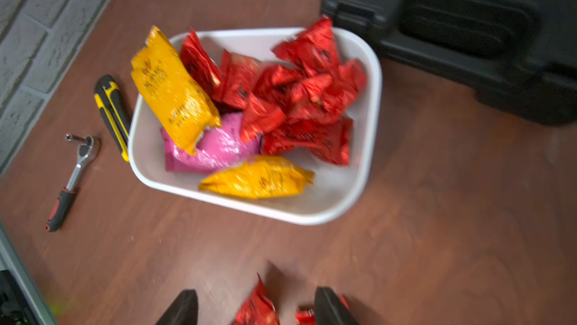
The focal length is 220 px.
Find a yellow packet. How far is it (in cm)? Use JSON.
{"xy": [183, 107], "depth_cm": 22.0}
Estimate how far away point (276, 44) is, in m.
0.218
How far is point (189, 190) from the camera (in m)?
0.216
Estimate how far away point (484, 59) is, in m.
0.180
